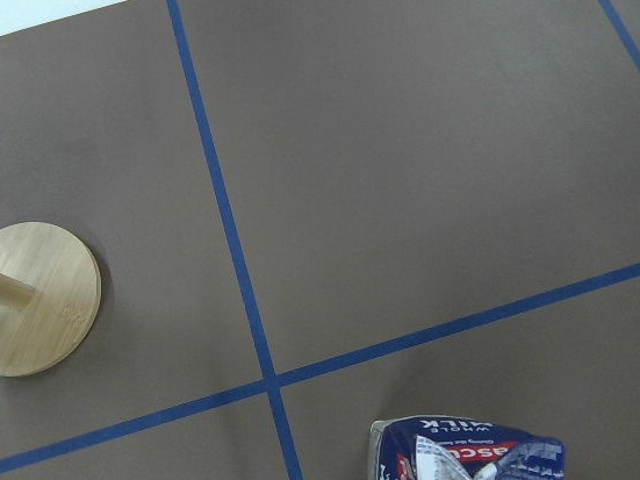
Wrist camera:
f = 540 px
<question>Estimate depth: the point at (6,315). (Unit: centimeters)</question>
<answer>Approximately 43.6cm.</answer>
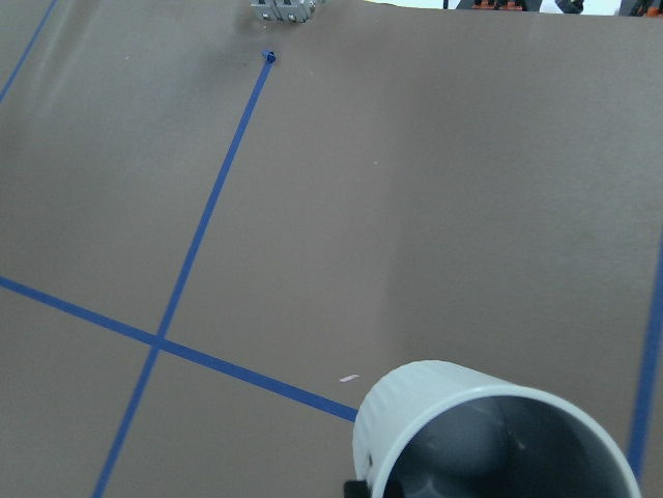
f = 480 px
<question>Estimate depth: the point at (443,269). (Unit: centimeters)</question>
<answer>Approximately 39.5cm.</answer>
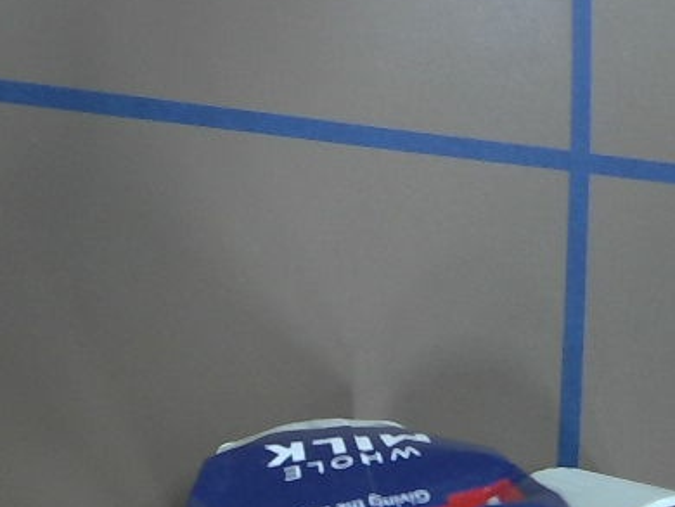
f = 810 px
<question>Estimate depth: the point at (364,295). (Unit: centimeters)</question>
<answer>Approximately 35.6cm.</answer>
